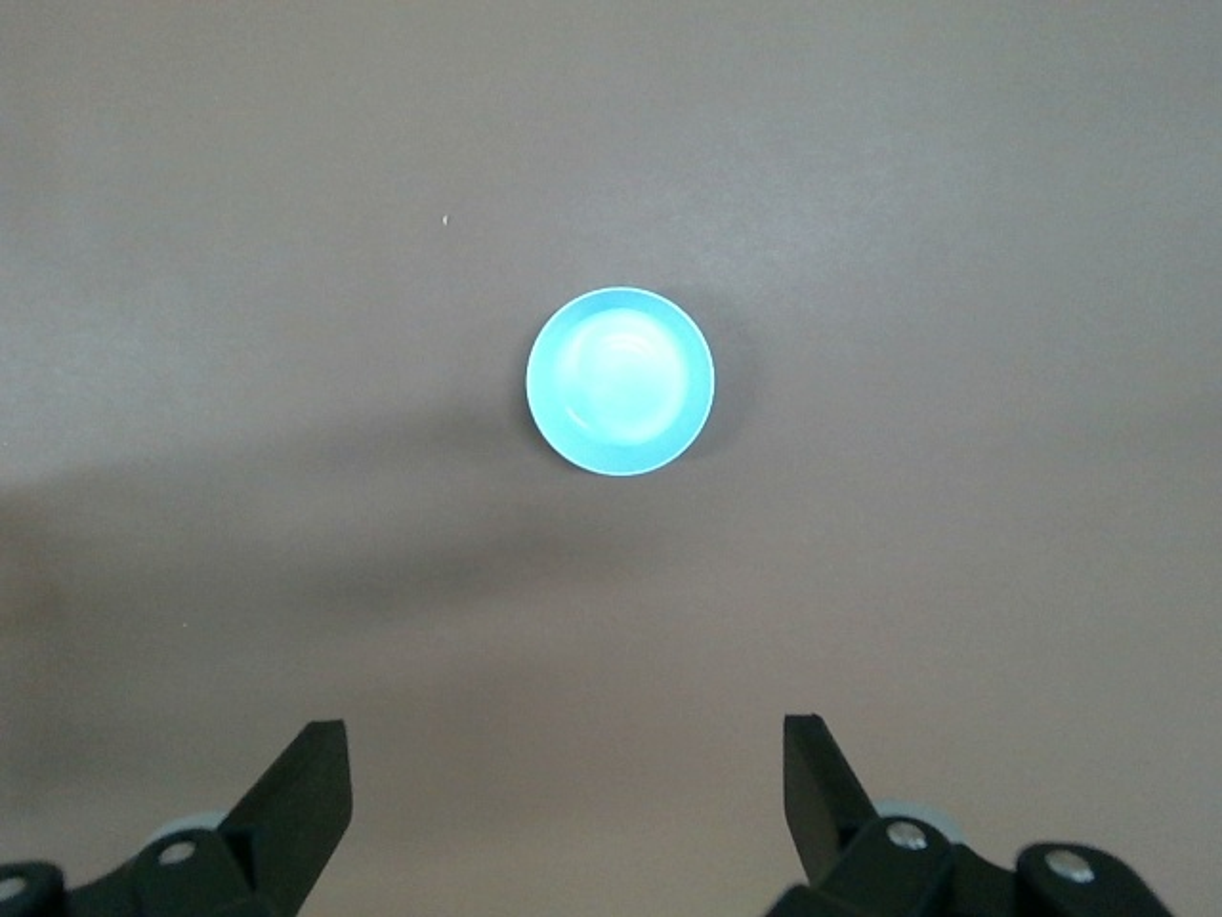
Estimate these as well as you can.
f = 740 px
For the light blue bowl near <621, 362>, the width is 122mm.
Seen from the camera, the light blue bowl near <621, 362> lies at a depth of 509mm.
